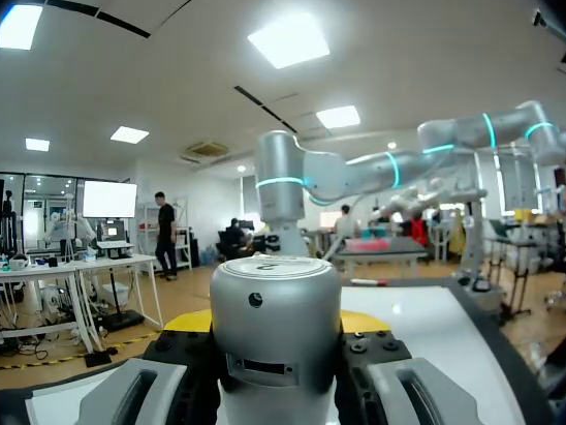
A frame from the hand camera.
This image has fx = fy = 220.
**Question:** Depth to the spot at <115, 340>, please. In m, please. Answer in a sentence.
**Answer:** From where the picture was taken, the spot at <115, 340> is about 1.28 m away.

**Question:** Give the depth of the spot at <158, 281> relative to the camera. In m, please. Answer in a sentence.
**Answer:** The distance from the camera to the spot at <158, 281> is 3.46 m.

**Question:** Does the spot at <155, 298> lie farther from the camera than the spot at <344, 95>? Answer yes or no.
**Answer:** no

